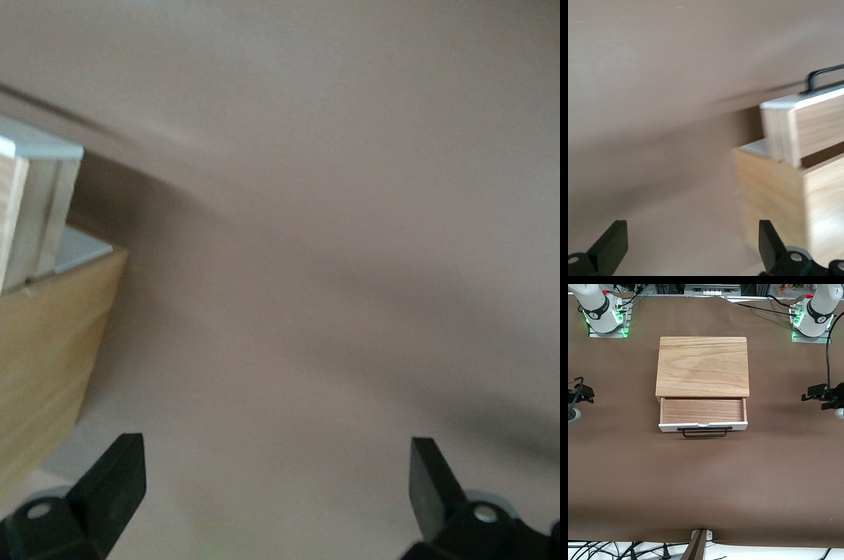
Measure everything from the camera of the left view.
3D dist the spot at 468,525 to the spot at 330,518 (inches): 20.9
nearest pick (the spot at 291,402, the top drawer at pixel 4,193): top drawer at pixel 4,193
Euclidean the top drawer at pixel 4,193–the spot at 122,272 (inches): 7.6
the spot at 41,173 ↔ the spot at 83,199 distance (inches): 6.3
